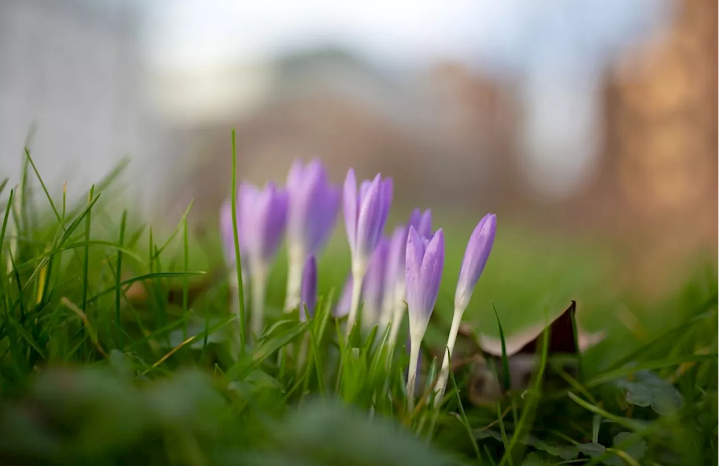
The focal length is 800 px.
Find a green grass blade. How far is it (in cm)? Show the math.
Pixel: (236, 239)
Edge pixels: (232, 131), (241, 354)
Apparent span = √((241 − 232)² + (354 − 131)²) = 223 px
True span ≈ 8.5 cm
Distance from the camera = focal length × true span ÷ apparent span = 800 × 8.5 ÷ 223 = 30.5 cm
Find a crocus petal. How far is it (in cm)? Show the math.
Pixel: (422, 278)
Edge pixels: (418, 339), (426, 239)
Apparent span = √((426 − 418)² + (339 − 239)²) = 100 px
True span ≈ 3.8 cm
Distance from the camera = focal length × true span ÷ apparent span = 800 × 3.8 ÷ 100 = 30.4 cm
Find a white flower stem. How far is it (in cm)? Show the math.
Pixel: (448, 356)
Edge pixels: (436, 405), (459, 308)
Apparent span = √((459 − 436)² + (405 − 308)²) = 100 px
True span ≈ 3.8 cm
Distance from the camera = focal length × true span ÷ apparent span = 800 × 3.8 ÷ 100 = 30.4 cm
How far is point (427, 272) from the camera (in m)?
0.304
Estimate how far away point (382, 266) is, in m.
0.370
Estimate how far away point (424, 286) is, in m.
0.307
